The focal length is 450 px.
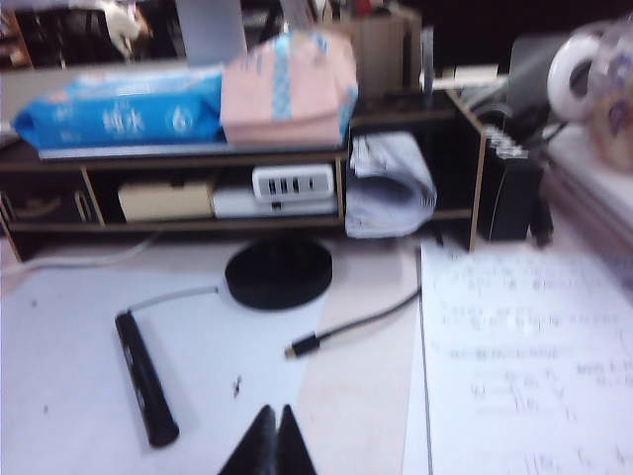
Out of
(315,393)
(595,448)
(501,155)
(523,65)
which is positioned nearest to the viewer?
(595,448)

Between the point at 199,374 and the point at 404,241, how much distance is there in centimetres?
24.7

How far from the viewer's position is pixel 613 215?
0.45 meters

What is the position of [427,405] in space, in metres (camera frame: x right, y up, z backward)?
(0.068, -0.109, -0.291)

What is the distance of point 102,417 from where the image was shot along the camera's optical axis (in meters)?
0.30

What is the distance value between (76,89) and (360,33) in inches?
12.97

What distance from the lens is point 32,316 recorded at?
1.325 feet

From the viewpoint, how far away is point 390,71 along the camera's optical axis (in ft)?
1.91

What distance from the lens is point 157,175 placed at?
1.538ft

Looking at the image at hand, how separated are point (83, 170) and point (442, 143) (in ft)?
1.26

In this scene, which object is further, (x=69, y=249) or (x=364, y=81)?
(x=364, y=81)

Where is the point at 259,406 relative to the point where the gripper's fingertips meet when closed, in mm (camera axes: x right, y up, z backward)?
(-33, -76, -203)

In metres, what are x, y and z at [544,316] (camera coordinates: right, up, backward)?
(0.176, -0.063, -0.357)

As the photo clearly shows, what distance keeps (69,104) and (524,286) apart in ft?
1.46

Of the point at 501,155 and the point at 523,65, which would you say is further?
the point at 523,65

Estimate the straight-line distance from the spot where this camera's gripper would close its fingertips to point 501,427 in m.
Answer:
0.23

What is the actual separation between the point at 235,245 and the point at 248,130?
0.15 m

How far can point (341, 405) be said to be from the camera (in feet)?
0.97

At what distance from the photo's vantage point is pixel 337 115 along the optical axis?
0.39m

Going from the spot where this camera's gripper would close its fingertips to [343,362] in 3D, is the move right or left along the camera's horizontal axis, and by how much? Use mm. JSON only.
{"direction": "right", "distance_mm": 25}

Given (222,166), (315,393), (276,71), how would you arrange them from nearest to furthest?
(315,393) < (276,71) < (222,166)

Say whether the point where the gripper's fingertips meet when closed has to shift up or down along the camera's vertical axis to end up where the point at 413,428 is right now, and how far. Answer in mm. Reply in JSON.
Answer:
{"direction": "down", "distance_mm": 81}

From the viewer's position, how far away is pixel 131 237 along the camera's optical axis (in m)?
0.52

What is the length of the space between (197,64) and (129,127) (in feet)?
0.52

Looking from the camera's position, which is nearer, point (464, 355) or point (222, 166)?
point (464, 355)

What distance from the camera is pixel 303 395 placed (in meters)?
0.30

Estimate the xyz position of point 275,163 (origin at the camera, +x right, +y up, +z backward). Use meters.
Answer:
(-0.044, 0.068, -0.423)
